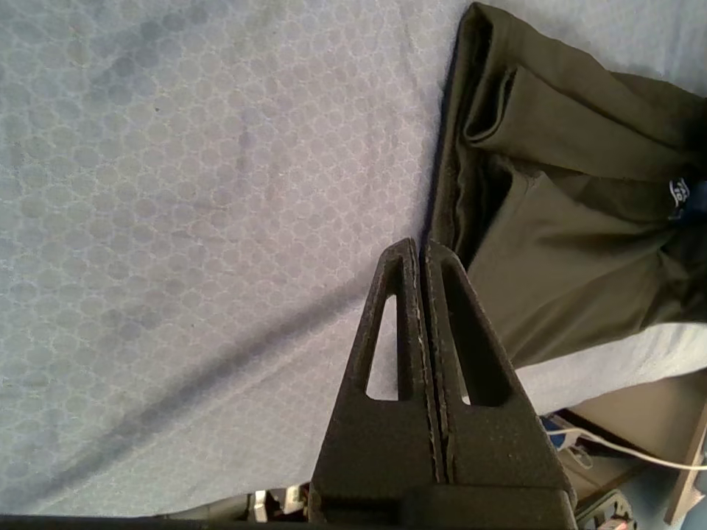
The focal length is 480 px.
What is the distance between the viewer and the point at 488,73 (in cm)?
22.6

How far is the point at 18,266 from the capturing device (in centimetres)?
15.5

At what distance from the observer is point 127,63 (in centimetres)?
16.3

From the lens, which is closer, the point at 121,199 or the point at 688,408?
the point at 121,199

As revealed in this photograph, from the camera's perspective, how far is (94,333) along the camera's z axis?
0.576ft

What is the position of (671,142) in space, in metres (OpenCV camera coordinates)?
(0.236, -0.091, 0.344)

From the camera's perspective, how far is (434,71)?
0.22 metres

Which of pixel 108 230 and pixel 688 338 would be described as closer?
pixel 108 230

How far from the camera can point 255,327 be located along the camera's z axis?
21.4 centimetres

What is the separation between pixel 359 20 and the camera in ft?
0.64

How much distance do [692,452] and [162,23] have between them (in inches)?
51.17

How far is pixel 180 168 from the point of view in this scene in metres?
0.18

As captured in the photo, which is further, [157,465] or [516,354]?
[516,354]

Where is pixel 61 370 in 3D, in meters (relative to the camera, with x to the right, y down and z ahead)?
(-0.103, 0.037, 0.172)

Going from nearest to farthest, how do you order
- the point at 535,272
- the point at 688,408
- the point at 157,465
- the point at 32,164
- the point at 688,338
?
1. the point at 32,164
2. the point at 157,465
3. the point at 535,272
4. the point at 688,338
5. the point at 688,408

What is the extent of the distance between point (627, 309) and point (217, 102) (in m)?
0.37

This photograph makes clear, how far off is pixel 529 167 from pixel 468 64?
0.08 metres

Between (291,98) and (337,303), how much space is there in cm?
9.5

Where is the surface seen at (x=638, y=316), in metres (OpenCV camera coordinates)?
(0.253, 0.046, 0.412)

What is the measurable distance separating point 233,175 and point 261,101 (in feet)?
0.10

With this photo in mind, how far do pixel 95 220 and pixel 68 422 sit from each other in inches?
2.97

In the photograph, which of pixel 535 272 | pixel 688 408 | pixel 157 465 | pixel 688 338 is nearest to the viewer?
pixel 157 465

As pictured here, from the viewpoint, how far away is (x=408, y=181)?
0.23 metres
